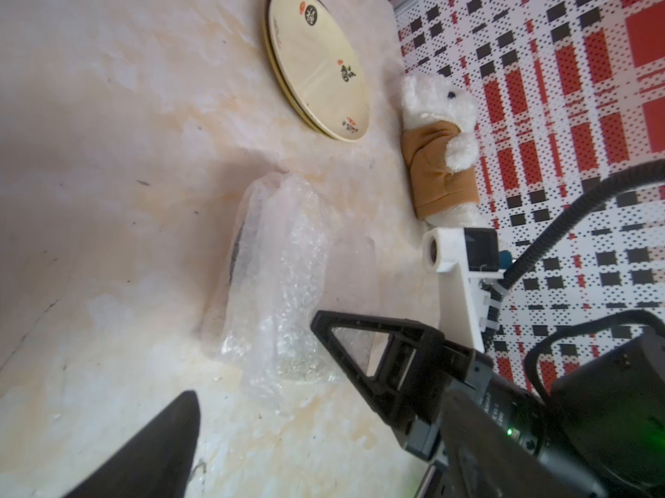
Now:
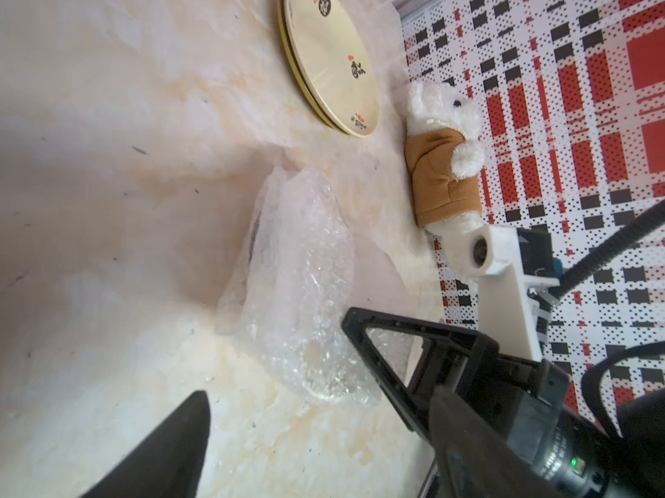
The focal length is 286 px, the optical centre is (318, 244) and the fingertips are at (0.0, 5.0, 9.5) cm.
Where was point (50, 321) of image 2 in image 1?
[79, 338]
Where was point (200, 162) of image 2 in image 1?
[197, 186]
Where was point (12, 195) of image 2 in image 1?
[40, 236]
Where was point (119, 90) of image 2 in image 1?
[121, 131]
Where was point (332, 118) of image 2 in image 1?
[322, 128]
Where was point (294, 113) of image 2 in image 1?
[285, 125]
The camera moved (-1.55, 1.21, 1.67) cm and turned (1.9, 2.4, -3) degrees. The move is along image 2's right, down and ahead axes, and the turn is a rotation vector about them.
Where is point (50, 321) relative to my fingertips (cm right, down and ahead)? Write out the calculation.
In image 1: (79, 338)
Lens distortion: small, but non-square pixels can throw off triangulation
Estimated depth ≈ 11.6 cm
Right of the camera = (x − centre x) × depth ÷ focal length = (50 − 318) × 11.6 ÷ 286 = -10.9 cm
Down from the camera = (y − centre y) × depth ÷ focal length = (321 − 244) × 11.6 ÷ 286 = 3.1 cm
From the fingertips = (right, down, depth) − fingertips = (-10.9, 3.1, 11.6) − (0.0, 5.0, 9.5) = (-10.9, -1.9, 2.1) cm
Would the fingertips close on that exact spot? no
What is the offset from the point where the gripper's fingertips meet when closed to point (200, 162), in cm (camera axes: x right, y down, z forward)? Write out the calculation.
In image 1: (197, 186)
Lens distortion: small
Corrected for the turn = (197, 186) rotated by (-1.9, -2.4, 3) degrees = (186, 188)
Parallax in y = 188 − 162 = 26 px
Pixels from centre = 188 − 244 = -56 px
Depth = (focal length × move down − pixels from centre × move ahead) ÷ parallax = (286 × 1.21 − (-56) × 1.67) ÷ 26 = (346.06 − (-93.52)) ÷ 26 = 439.58 ÷ 26 = 16.9 cm
Right of the camera ≈ -7.0 cm
Down from the camera ≈ -4.5 cm
From the fingertips = (right, down, depth) − fingertips = (-7.0, -4.5, 16.9) − (0.0, 5.0, 9.5) = (-7.0, -9.5, 7.4) cm
Would the fingertips close on that exact spot? no
